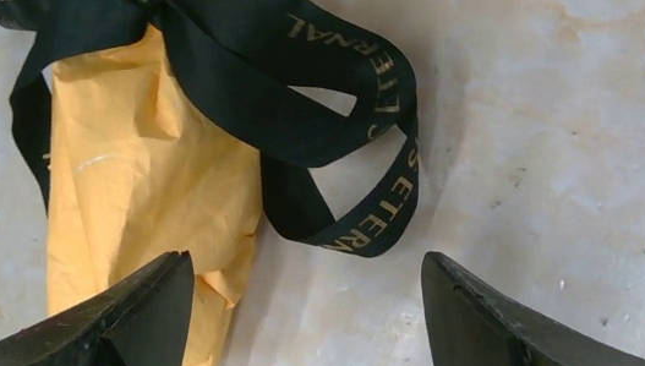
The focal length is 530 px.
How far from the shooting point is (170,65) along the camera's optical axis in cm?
18.7

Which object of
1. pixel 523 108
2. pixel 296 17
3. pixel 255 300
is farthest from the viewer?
pixel 255 300

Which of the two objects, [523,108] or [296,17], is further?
[523,108]

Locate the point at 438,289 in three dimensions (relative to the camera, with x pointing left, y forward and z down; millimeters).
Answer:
(-28, 129, 26)

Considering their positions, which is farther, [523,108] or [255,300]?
[255,300]

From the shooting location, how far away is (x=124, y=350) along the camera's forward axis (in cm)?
9.4

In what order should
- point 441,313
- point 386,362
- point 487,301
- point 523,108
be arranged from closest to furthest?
point 487,301 → point 441,313 → point 523,108 → point 386,362

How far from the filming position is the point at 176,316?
128 millimetres

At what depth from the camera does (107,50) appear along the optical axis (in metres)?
0.196

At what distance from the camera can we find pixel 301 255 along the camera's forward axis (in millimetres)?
227

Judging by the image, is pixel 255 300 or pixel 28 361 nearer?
pixel 28 361

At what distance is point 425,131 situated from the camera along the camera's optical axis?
0.677 feet

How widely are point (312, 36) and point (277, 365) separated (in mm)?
143

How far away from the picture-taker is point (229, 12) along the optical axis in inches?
6.60

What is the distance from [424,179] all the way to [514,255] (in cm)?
4.4

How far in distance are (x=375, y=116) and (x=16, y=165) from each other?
0.711ft

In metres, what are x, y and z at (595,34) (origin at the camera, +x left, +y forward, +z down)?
(-0.094, 0.183, -0.051)

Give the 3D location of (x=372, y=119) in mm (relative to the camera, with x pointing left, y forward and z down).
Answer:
(-17, 184, -22)

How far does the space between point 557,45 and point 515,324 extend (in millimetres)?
131

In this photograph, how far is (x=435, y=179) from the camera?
0.674 ft

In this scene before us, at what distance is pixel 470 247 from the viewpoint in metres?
0.201

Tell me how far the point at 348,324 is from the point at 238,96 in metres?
0.106

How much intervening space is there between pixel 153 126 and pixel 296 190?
6.6 cm
